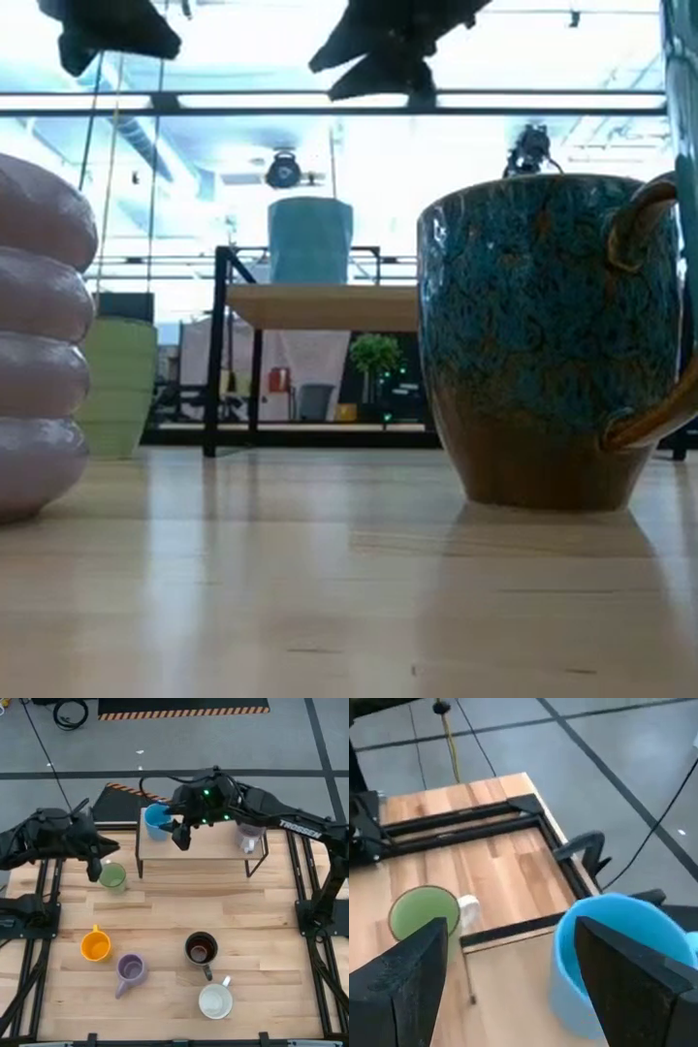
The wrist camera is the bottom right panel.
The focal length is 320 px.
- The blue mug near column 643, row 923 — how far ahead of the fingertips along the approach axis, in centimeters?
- Looks like 10.5 cm.
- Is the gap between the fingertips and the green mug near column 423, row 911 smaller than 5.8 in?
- No.
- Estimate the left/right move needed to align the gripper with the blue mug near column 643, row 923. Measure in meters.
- About 0.103 m right.
